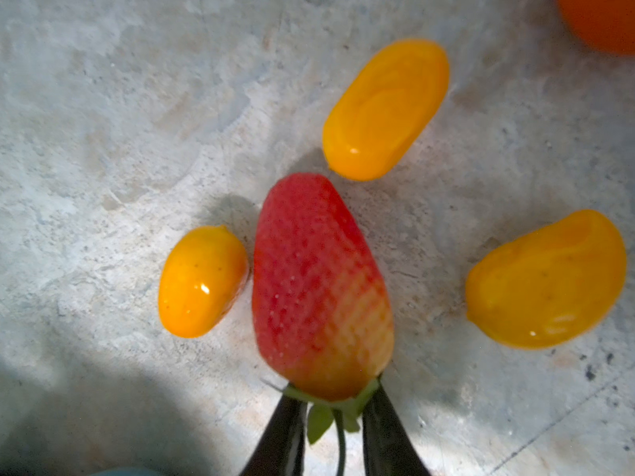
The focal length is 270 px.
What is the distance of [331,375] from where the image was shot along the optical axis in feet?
0.209

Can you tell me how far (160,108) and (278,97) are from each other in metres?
0.045

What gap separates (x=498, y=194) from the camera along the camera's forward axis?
7.8 centimetres

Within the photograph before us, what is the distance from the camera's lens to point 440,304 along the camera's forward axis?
0.283 feet

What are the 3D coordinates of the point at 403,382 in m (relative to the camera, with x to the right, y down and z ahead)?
(0.031, 0.047, 0.093)

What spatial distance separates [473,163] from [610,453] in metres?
0.097

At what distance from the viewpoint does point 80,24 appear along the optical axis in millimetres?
99

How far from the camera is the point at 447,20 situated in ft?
0.241

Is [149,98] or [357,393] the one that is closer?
[357,393]

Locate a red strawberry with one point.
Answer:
[319,288]

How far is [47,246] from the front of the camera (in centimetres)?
11.9

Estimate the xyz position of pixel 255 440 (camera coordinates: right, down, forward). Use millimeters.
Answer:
(-25, 77, 111)

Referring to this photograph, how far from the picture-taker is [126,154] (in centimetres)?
10.3

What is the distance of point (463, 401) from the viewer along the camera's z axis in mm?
90

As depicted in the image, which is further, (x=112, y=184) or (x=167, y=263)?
(x=112, y=184)

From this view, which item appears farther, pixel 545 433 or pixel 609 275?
pixel 545 433

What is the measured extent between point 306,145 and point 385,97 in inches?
1.28

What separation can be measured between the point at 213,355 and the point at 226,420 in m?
0.027
